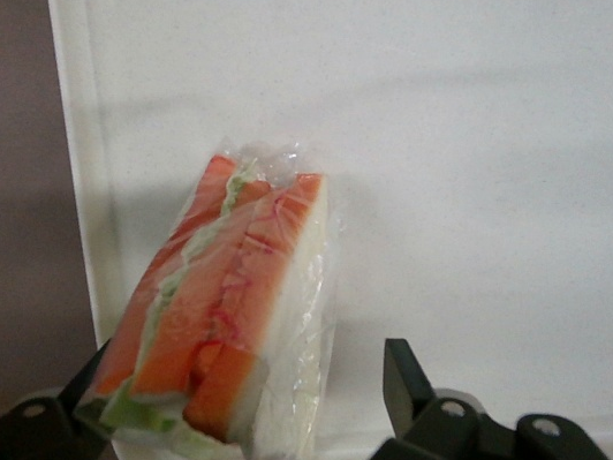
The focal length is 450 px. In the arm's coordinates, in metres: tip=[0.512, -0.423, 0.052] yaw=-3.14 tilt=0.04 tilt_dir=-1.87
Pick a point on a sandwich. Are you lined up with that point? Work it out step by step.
Sandwich: at (229, 309)
Spot straight below the gripper: (262, 348)
Gap right in the image ~ -0.007 m
Gap up in the image ~ 0.028 m
Image right, in the arm's axes = (cos(yaw), sin(yaw)) = (cos(-3.14), sin(-3.14)) = (-1.000, -0.002)
Image up, in the arm's axes = (-sin(yaw), cos(yaw)) = (0.002, -1.000)
Move = gap right * image right + gap up * image up = -0.007 * (-1.000, -0.002) + 0.028 * (0.002, -1.000) = (0.007, -0.028) m
Goal = tip + move = (0.512, -0.423) + (0.007, -0.028) = (0.519, -0.451) m
Length of the move = sqrt(0.007**2 + (-0.028)**2) = 0.029 m
Lined up (within 0.02 m)? 0.029 >= 0.02, so no
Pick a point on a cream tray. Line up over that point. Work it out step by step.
Cream tray: at (443, 96)
Spot straight below the gripper: (262, 348)
Gap right in the image ~ 0.079 m
Gap up in the image ~ 0.096 m
Image right, in the arm's axes = (cos(yaw), sin(yaw)) = (cos(-3.14), sin(-3.14)) = (-1.000, -0.002)
Image up, in the arm's axes = (-sin(yaw), cos(yaw)) = (0.002, -1.000)
Move = gap right * image right + gap up * image up = 0.079 * (-1.000, -0.002) + 0.096 * (0.002, -1.000) = (-0.079, -0.096) m
Goal = tip + move = (0.512, -0.423) + (-0.079, -0.096) = (0.433, -0.519) m
Length of the move = sqrt((-0.079)**2 + (-0.096)**2) = 0.124 m
Lined up to begin with (within 0.02 m)? 0.124 >= 0.02, so no
